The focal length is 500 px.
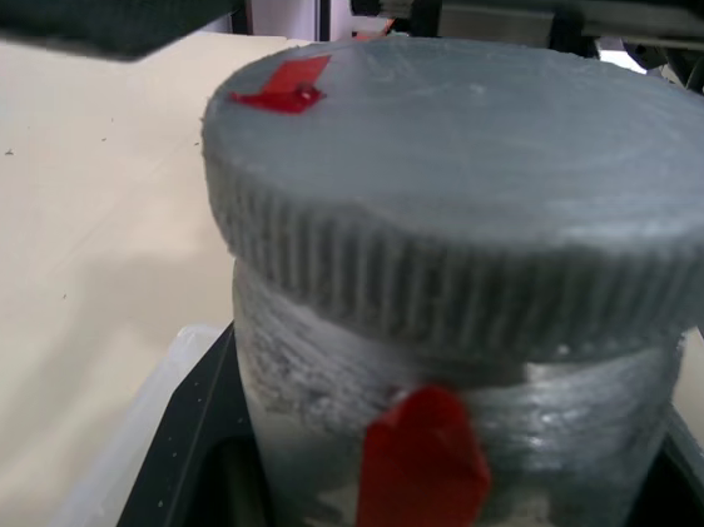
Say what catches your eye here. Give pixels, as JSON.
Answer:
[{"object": "jar", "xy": [456, 456]}]

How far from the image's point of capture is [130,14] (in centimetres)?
7.6

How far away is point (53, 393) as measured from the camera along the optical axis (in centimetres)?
20.9

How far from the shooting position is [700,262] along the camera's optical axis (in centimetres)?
4.9

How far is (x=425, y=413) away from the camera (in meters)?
0.06

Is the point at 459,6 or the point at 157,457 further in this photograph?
the point at 459,6

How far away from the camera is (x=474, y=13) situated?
84 millimetres

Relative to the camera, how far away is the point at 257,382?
61 mm

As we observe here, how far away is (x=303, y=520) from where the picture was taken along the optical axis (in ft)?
0.21

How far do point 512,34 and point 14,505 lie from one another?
8.17 inches

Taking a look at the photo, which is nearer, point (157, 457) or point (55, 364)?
point (157, 457)

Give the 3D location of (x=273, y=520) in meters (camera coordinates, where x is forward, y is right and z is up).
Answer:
(0.066, -0.010, -0.034)

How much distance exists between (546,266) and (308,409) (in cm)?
3.1

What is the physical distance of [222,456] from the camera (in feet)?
0.20

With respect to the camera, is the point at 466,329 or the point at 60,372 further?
the point at 60,372

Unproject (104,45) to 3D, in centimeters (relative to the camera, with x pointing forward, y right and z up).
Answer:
(7.8, -3.9, 3.4)

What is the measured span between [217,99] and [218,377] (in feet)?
0.13
